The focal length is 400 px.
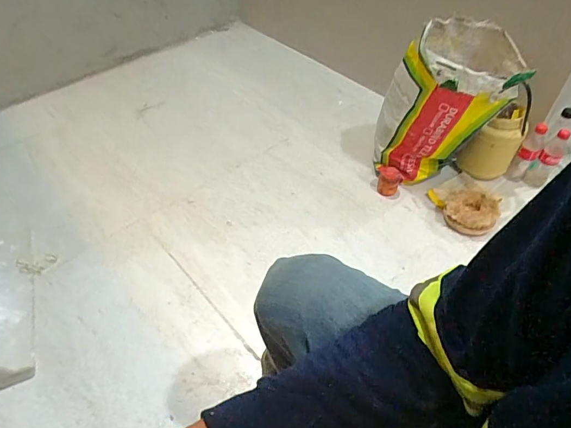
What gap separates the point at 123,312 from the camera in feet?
3.171

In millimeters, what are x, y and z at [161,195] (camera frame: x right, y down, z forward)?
(-374, -56, 1220)

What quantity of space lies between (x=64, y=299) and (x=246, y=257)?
1.482 feet

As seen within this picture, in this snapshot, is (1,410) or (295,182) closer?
(1,410)

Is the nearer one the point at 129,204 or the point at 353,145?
the point at 129,204

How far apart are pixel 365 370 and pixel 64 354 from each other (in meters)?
0.800

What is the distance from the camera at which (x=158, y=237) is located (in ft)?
3.598

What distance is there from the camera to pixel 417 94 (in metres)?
0.994

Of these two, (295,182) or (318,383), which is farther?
(295,182)

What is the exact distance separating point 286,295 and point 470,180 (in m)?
1.006

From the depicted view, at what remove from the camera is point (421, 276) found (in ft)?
3.326

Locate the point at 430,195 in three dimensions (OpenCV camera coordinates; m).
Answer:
(0.438, -0.056, 1.222)

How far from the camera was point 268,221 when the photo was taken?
1.158 m

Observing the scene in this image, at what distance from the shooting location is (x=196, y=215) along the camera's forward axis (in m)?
1.156

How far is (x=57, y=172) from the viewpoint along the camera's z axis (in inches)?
50.13

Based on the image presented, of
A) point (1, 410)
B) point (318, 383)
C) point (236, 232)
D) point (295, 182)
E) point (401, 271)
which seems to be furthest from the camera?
point (295, 182)

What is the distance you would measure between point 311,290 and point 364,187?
2.841ft

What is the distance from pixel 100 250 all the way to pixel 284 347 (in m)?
0.820

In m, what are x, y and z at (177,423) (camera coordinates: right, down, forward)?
(-0.214, 0.416, 0.799)

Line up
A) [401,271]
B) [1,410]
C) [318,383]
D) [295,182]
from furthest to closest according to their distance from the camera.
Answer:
[295,182] > [401,271] > [1,410] > [318,383]

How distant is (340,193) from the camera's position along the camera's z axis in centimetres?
122.3

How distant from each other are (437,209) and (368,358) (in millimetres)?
931

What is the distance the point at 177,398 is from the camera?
0.827 metres
